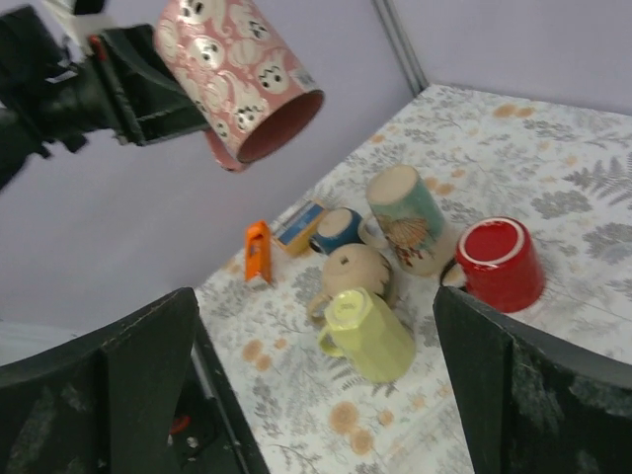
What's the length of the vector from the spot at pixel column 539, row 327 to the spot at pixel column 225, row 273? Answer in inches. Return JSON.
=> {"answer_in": 23.3}
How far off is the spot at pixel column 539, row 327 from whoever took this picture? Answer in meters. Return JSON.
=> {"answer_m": 0.476}
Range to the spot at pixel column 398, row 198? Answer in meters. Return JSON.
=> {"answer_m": 0.534}
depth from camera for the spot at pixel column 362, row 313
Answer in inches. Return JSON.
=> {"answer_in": 18.7}
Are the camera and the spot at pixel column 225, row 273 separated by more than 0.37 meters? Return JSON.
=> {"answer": true}
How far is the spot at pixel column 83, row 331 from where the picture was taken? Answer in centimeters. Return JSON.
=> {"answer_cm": 87.9}
